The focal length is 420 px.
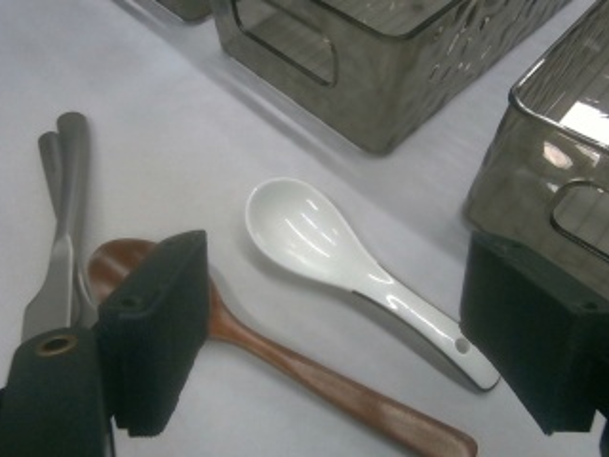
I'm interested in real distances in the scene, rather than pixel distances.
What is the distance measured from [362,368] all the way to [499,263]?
109 mm

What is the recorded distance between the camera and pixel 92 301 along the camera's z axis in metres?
0.198

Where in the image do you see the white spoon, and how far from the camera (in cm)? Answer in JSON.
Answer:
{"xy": [343, 258], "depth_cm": 19.3}

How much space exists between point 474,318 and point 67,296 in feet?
0.573

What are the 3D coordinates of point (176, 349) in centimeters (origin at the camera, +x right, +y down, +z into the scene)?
(-2.4, 2.2, 7.6)

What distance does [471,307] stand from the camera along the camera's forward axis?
0.096 m

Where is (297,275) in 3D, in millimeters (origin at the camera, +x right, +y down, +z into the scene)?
(-3, 23, 203)

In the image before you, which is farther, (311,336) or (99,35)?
(99,35)

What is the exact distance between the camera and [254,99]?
26.6 cm

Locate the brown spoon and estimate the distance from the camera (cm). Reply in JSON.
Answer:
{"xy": [295, 366], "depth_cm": 17.1}

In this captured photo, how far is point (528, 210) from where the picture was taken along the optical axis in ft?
0.577

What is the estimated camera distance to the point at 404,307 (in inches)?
7.02

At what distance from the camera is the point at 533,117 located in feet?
0.477

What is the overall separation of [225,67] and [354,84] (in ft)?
0.391

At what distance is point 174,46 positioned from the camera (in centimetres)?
29.9

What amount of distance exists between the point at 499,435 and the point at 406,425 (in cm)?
3.8

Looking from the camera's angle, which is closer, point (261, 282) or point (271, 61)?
point (261, 282)

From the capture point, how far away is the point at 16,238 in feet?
0.725

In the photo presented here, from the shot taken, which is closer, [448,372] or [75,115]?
[448,372]
